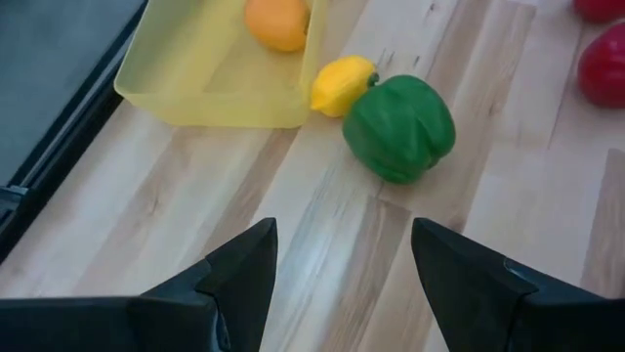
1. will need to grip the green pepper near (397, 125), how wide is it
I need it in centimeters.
7.7 centimeters
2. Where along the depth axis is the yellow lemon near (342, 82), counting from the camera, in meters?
0.286 meters
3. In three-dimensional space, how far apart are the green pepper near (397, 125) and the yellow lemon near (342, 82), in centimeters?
8.0 centimeters
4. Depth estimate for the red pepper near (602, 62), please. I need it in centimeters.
24.9 centimeters
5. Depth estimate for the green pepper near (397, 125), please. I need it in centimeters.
23.3 centimeters
